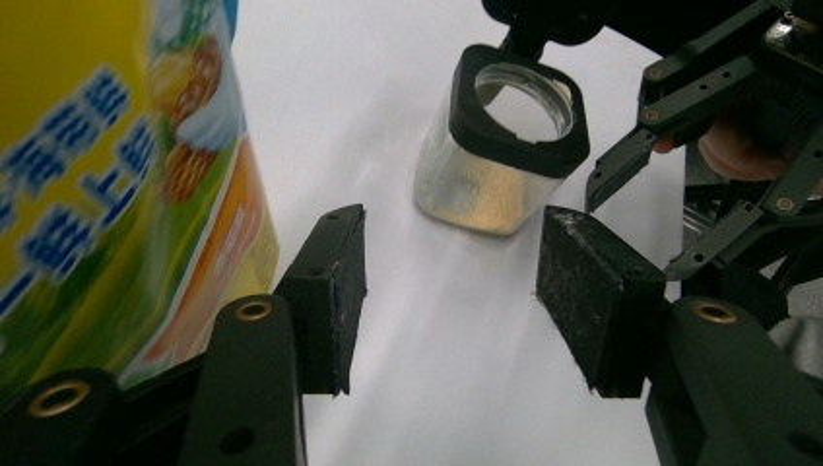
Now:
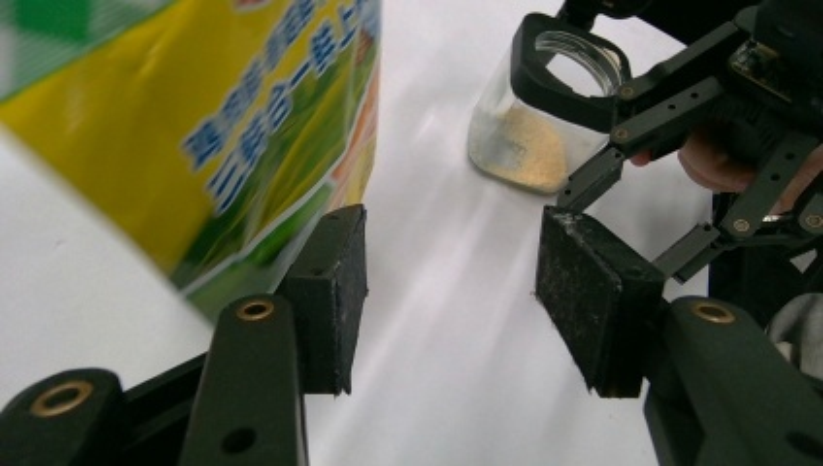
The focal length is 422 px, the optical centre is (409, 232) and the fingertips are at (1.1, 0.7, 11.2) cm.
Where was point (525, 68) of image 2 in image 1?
[462, 115]
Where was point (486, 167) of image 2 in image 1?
[434, 212]
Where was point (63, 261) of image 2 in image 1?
out of view
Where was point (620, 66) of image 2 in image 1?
[571, 101]
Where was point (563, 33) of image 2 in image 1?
[509, 65]
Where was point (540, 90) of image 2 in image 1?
[480, 139]
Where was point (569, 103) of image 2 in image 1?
[513, 151]
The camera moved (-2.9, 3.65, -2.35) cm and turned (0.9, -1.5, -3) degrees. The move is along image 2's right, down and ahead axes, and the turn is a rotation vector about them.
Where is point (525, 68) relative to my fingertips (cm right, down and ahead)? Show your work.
Same point in image 1: (462, 115)
Lens distortion: small
Without the rotation = (462, 115) rotated by (-0.9, 1.5, 3) degrees = (479, 125)
Disparity in y = 125 - 68 = 57 px
Pixels from centre = 125 - 232 = -107 px
Depth = (focal length * move down - pixels from centre * move ahead) / disparity = (422 * 3.65 - (-107) * (-2.35)) / 57 = (1540.3 - 251.45) / 57 = 1288.85 / 57 = 22.6 cm
Right of the camera = (x - centre x) * depth / focal length = (525 - 409) * 22.6 / 422 = 6.2 cm
Down from the camera = (y - centre y) * depth / focal length = (68 - 232) * 22.6 / 422 = -8.8 cm
From the fingertips = (right, down, depth) - fingertips = (6.2, -8.8, 22.6) - (1.1, 0.7, 11.2) = (5.1, -9.5, 11.4) cm
Is that point where the fingertips would close? no
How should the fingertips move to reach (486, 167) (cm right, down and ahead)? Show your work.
Same point in image 1: (434, 212)
Lens distortion: small
Without the rotation = (434, 212) rotated by (-0.9, 1.5, 3) degrees = (446, 220)
Disparity in y = 220 - 167 = 53 px
Pixels from centre = 220 - 232 = -12 px
Depth = (focal length * move down - pixels from centre * move ahead) / disparity = (422 * 3.65 - (-12) * (-2.35)) / 53 = (1540.3 - 28.2) / 53 = 1512.1 / 53 = 28.5 cm
Right of the camera = (x - centre x) * depth / focal length = (486 - 409) * 28.5 / 422 = 5.2 cm
Down from the camera = (y - centre y) * depth / focal length = (167 - 232) * 28.5 / 422 = -4.4 cm
From the fingertips = (right, down, depth) - fingertips = (5.2, -4.4, 28.5) - (1.1, 0.7, 11.2) = (4.1, -5.1, 17.3) cm
Is that point where the fingertips would close? no
